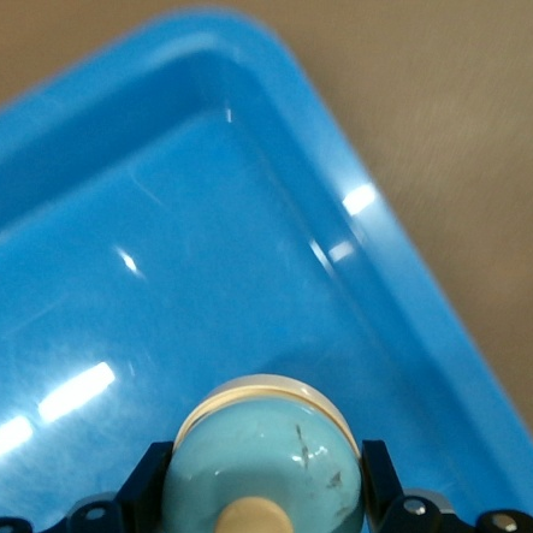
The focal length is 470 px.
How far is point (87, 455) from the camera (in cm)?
18.0
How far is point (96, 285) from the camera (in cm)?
18.3
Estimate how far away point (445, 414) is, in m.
0.167
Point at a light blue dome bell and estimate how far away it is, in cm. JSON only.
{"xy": [265, 481], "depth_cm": 12.3}
